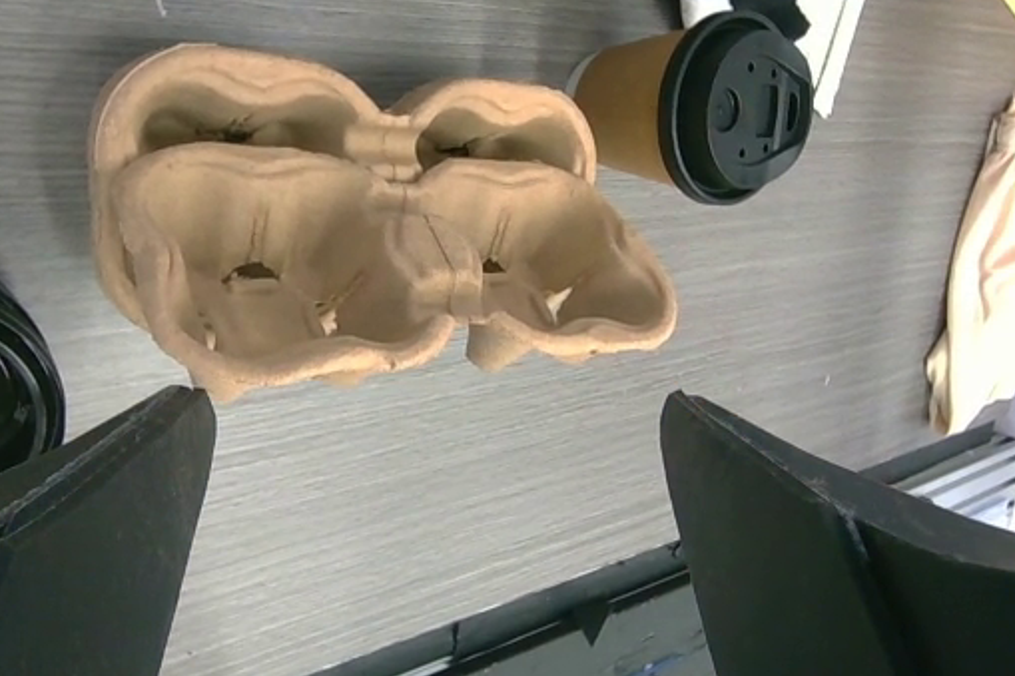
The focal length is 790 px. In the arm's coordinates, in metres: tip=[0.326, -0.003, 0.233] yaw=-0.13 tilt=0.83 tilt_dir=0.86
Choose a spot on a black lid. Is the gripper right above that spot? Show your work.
Black lid: at (736, 96)
Where the gripper would land: (208, 276)
Offset right in the image ~ 0.226 m
Offset up in the image ~ 0.068 m
Image right, in the arm's axes = (cos(yaw), sin(yaw)) = (cos(-0.13), sin(-0.13)) = (0.992, -0.130)
Image up, in the arm's axes = (-sin(yaw), cos(yaw)) = (0.130, 0.992)
Move = offset right * image right + offset up * image up = 0.226 * (0.992, -0.130) + 0.068 * (0.130, 0.992) = (0.233, 0.038) m
Target = tip + move = (0.326, -0.003) + (0.233, 0.038) = (0.559, 0.035) m
Distance to move = sqrt(0.233**2 + 0.038**2) = 0.236 m
Lined up (within 0.02 m)? 0.236 >= 0.02, so no
